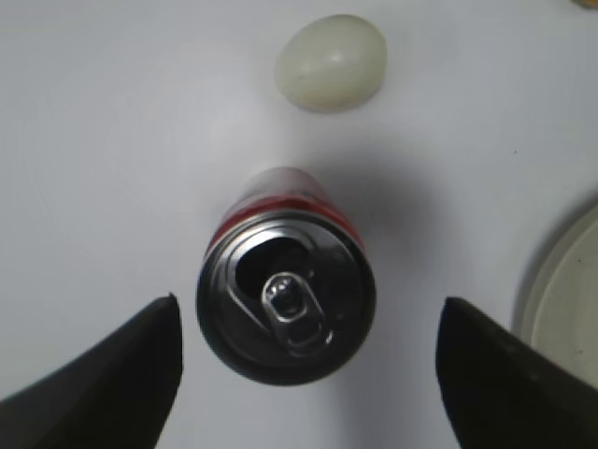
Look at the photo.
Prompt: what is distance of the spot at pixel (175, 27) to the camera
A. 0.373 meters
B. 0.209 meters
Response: B

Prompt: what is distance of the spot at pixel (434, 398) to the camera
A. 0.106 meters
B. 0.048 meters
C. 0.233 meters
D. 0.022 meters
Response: C

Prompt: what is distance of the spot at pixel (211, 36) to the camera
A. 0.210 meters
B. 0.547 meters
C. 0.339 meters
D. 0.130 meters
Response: A

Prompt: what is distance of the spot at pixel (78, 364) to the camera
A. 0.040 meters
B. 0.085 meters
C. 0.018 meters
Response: B

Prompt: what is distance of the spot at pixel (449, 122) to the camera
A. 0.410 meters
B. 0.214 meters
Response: B

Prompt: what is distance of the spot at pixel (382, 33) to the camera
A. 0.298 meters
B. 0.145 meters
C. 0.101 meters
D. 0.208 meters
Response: D

